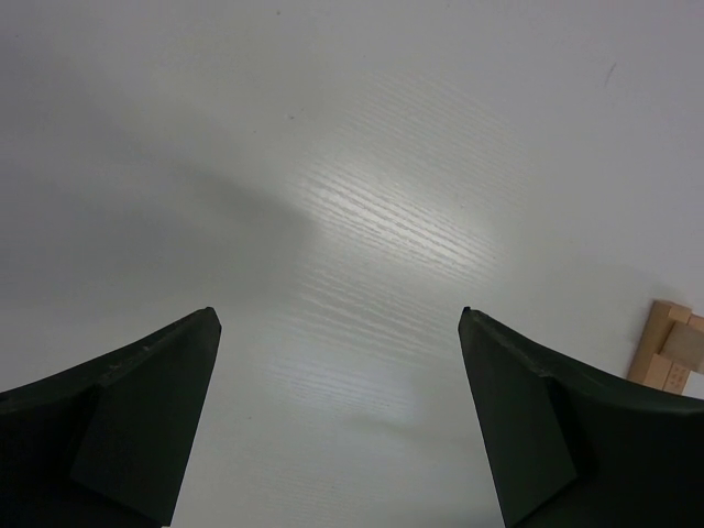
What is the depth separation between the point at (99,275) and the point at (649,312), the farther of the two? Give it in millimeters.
The front-to-back separation from the point at (99,275) back to the point at (649,312) is 123 mm.
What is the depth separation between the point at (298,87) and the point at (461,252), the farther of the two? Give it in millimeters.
The front-to-back separation from the point at (298,87) back to the point at (461,252) is 53 mm.
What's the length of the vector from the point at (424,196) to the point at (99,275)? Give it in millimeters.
The direct distance between the point at (424,196) and the point at (99,275) works out to 184 mm.
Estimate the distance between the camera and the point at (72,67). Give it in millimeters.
From the look of it, the point at (72,67) is 195 mm from the camera.
